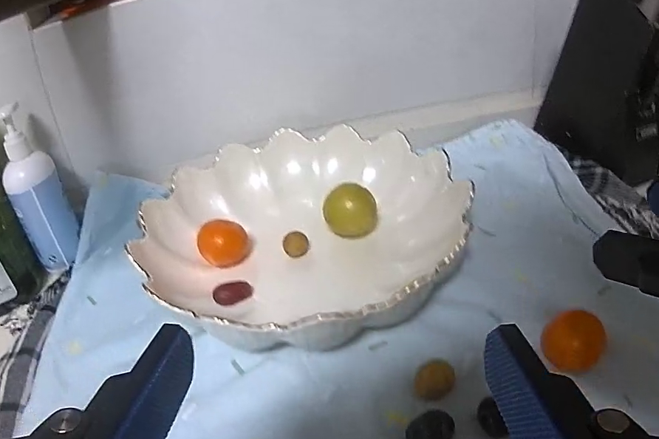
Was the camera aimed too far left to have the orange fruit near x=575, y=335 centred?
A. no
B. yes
B.

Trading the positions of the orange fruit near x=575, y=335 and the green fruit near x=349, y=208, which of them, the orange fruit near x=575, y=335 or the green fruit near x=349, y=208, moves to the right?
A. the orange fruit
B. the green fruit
B.

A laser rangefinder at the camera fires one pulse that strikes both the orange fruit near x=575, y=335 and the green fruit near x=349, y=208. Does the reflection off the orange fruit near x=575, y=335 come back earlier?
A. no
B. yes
B.

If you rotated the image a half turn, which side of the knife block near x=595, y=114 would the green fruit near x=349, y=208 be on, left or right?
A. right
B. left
A.

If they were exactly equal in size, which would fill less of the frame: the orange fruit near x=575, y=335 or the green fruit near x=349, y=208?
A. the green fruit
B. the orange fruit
A.

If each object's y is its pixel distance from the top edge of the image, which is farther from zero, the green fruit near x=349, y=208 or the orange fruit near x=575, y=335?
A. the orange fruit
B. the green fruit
A.

